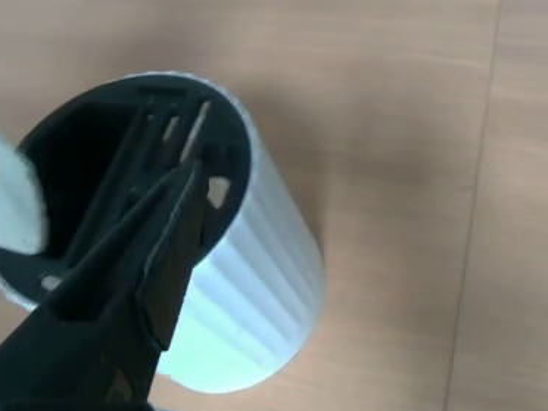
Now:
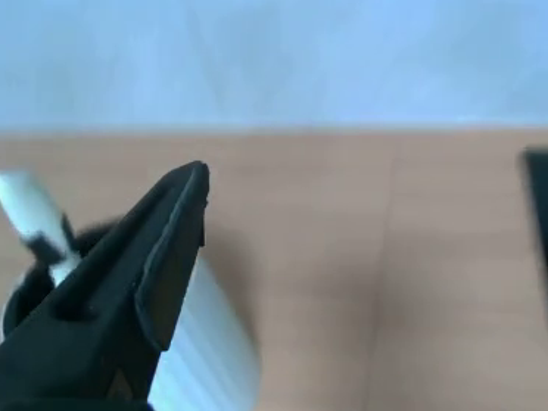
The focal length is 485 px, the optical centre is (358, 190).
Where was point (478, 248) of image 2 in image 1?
out of view
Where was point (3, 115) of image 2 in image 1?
out of view
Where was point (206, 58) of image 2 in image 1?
out of view
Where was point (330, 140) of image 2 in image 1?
out of view
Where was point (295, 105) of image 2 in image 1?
out of view
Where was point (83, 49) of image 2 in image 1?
out of view
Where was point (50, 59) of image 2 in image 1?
out of view
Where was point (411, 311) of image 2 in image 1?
[517, 206]
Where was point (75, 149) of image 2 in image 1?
out of view
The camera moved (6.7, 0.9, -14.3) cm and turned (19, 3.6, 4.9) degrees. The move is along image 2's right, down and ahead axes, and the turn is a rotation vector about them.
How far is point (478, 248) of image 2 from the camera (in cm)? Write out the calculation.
Same point in image 1: out of view, so can't triangulate
Depth: about 65.8 cm
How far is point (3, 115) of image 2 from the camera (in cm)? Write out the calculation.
Same point in image 1: out of view, so can't triangulate
Depth: about 91.7 cm
